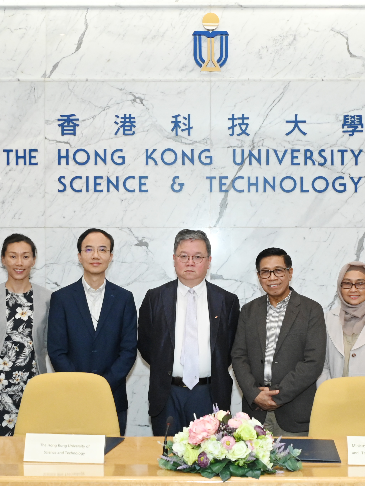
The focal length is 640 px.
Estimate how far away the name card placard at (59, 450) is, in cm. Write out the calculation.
Opposite edges: (24, 446), (104, 449)
True span ≈ 28.2 cm
Apparent span = √((104 - 24)² + (449 - 446)²) = 80 px
Depth = focal length × true span / apparent span = 640 × 28.2 / 80 = 225.6 cm
